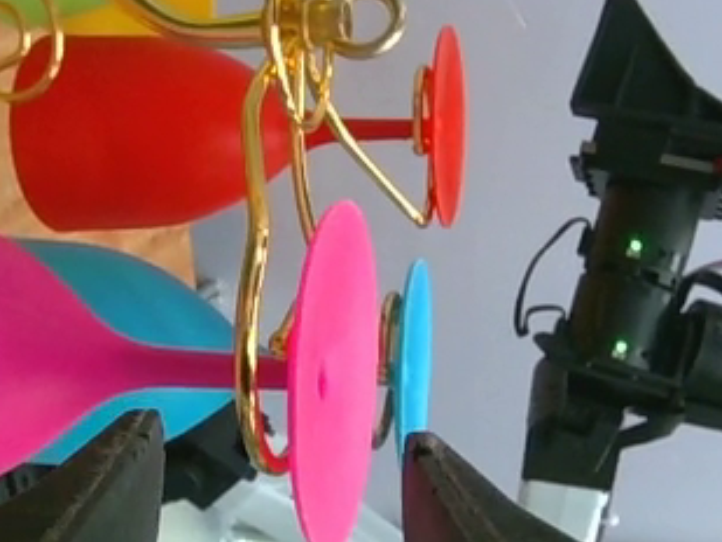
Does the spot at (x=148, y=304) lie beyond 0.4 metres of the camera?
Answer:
no
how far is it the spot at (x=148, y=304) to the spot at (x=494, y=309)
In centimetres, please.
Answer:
67.3 centimetres
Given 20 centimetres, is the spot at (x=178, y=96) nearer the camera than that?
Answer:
no
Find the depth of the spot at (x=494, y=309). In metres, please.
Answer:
0.938 metres
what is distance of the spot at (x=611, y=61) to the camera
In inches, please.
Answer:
20.7 inches
